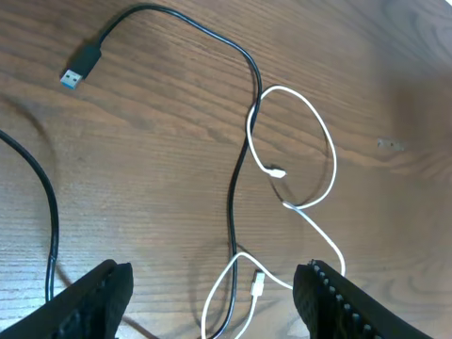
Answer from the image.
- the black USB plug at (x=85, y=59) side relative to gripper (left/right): left
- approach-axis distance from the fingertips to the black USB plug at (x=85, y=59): 194 mm
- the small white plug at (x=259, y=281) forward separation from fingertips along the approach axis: 195 mm
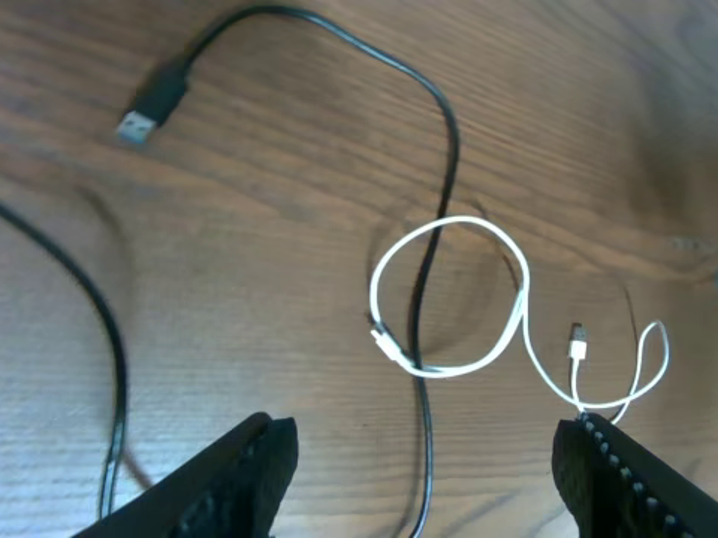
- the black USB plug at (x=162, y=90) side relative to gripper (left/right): left
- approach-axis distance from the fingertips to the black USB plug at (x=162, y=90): 185 mm
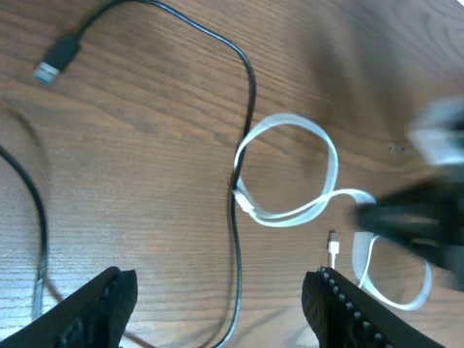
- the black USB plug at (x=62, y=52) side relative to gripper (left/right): left
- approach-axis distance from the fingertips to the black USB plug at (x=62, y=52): 188 mm
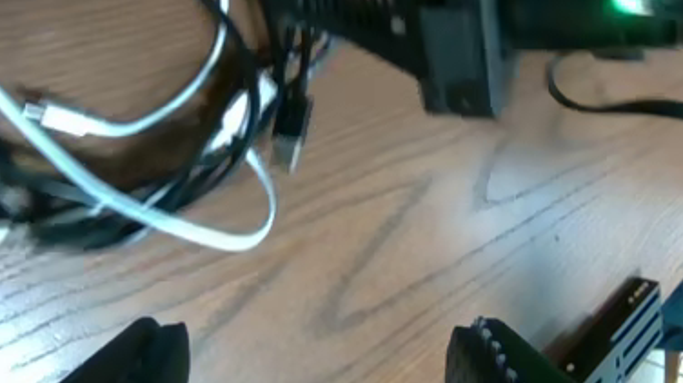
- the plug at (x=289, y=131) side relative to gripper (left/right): left
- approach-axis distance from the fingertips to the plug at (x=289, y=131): 180 mm
